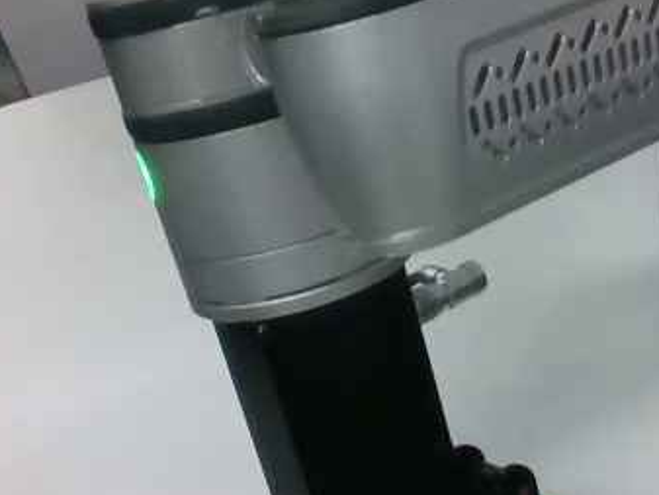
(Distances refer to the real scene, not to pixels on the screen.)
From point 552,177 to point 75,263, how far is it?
15.76 inches

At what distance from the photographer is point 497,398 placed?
0.441m

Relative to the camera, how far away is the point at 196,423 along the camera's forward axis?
47.4cm

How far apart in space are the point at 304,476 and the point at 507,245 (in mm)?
280

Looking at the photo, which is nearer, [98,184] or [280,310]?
[280,310]

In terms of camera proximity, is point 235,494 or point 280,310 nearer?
point 280,310

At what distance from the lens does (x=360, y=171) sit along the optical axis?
0.210m

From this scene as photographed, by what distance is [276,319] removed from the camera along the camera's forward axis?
0.237 m

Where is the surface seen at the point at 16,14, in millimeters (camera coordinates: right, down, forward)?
(-202, -150, 797)

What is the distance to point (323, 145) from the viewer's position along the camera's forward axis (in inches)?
8.35

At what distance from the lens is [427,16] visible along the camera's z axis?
0.199m

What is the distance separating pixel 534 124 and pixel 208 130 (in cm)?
6.0

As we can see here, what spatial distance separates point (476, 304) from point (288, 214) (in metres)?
0.269

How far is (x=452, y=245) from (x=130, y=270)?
15.6cm

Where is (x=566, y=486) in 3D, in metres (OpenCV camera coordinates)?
(0.081, 0.082, 0.400)

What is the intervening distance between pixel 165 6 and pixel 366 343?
77 millimetres

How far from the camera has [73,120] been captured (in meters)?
0.700

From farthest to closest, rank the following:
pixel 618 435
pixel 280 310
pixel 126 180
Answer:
pixel 126 180 > pixel 618 435 > pixel 280 310

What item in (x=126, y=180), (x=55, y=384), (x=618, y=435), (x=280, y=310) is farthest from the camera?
(x=126, y=180)

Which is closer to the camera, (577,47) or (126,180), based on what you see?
(577,47)

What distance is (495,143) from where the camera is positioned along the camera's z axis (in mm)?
211

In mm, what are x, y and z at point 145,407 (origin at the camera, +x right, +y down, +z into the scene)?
(-75, 66, 489)

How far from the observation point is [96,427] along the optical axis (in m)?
0.487
